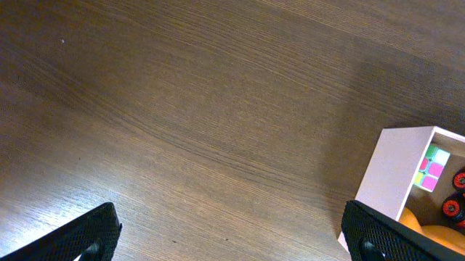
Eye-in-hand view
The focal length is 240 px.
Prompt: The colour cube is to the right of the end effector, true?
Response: yes

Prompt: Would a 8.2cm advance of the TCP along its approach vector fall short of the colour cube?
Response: yes

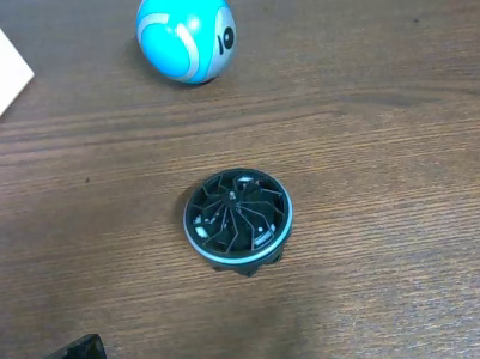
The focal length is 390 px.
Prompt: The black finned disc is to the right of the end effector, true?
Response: no

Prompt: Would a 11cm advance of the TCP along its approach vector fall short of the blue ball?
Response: yes

